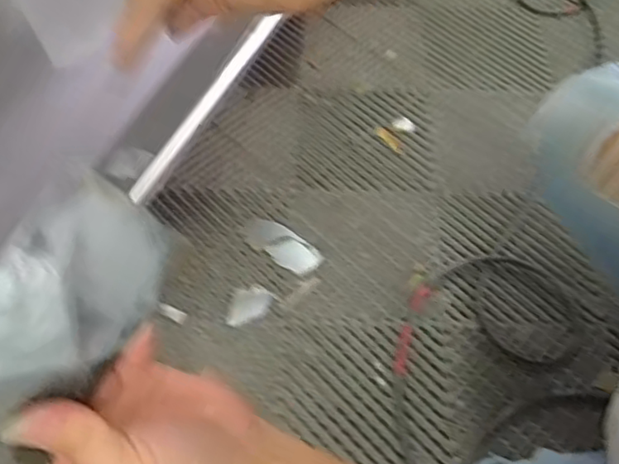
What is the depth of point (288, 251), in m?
0.893
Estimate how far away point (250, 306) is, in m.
0.842
